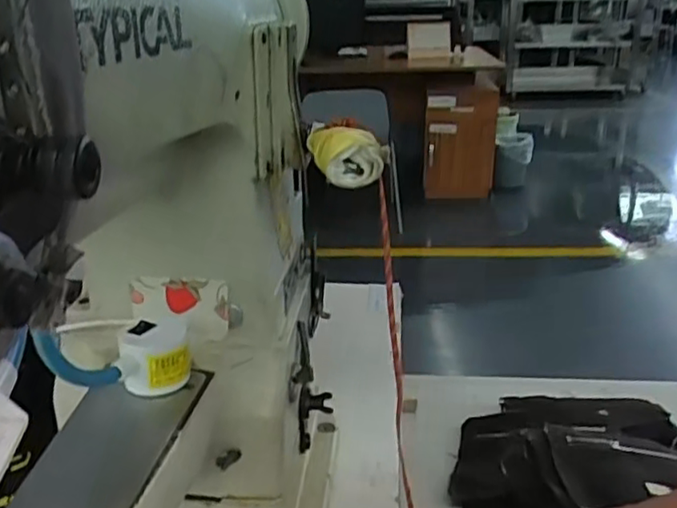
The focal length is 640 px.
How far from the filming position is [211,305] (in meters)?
0.388

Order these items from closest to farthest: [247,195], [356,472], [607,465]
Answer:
[247,195]
[356,472]
[607,465]

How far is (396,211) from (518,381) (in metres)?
1.951

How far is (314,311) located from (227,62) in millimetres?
239

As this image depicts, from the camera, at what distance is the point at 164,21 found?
10.07 inches

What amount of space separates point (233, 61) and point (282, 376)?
19.1 cm

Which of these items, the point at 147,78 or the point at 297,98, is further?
the point at 297,98

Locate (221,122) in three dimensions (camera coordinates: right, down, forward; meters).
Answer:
(-0.059, -0.067, 0.325)

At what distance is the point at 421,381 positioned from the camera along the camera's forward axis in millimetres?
1002

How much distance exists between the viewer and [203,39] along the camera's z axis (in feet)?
0.968

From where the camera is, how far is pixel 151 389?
1.127ft

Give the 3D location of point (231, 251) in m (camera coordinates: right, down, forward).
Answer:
(-0.062, -0.002, 0.373)

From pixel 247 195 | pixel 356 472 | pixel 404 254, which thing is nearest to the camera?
pixel 247 195

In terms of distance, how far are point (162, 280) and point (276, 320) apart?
2.88 inches

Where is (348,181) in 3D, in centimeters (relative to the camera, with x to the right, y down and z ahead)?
(0.5, -4.0, 35.7)

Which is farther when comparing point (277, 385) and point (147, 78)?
point (277, 385)

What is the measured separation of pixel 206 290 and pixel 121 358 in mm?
66

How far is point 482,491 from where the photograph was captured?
73.6cm

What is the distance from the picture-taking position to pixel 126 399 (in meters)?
0.345

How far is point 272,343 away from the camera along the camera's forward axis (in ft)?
1.298

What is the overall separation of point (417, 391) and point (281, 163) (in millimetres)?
660

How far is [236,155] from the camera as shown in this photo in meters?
0.346
